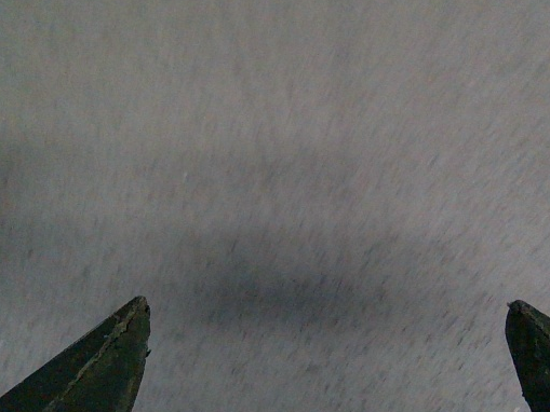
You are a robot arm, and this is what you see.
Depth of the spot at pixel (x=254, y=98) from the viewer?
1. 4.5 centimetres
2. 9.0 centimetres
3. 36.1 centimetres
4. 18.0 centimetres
3. 36.1 centimetres
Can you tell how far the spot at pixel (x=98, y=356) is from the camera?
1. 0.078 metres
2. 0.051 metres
1. 0.078 metres
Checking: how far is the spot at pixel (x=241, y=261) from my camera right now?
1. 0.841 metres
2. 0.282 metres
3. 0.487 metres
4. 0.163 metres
2. 0.282 metres
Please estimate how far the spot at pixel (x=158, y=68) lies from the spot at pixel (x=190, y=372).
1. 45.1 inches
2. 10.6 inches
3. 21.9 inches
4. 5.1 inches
2. 10.6 inches
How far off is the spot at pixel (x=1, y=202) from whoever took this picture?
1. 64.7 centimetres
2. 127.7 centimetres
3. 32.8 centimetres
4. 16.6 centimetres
3. 32.8 centimetres
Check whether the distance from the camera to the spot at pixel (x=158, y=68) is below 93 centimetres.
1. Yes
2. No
1. Yes
